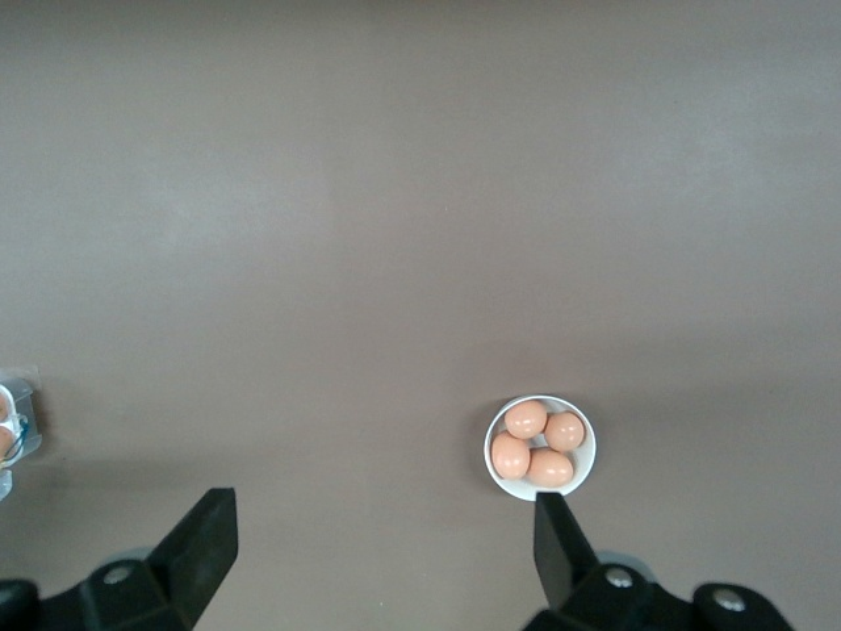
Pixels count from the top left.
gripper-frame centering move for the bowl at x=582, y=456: Right by 7.4 inches / down by 5.4 inches
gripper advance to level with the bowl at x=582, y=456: 14.8 inches
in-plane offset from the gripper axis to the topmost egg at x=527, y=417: Right by 4.9 inches / down by 3.5 inches
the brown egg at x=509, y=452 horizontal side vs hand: Right
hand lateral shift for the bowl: Right by 7.4 inches
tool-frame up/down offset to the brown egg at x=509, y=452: Down by 5.1 inches
